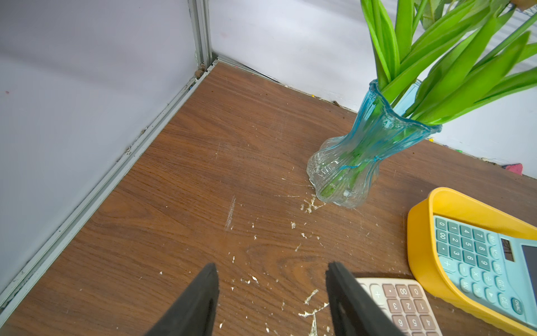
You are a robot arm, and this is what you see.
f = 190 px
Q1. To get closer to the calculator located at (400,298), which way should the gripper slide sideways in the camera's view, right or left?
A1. right

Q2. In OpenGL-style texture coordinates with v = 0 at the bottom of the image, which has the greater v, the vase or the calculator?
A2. the vase

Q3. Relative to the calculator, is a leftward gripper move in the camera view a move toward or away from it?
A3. away from

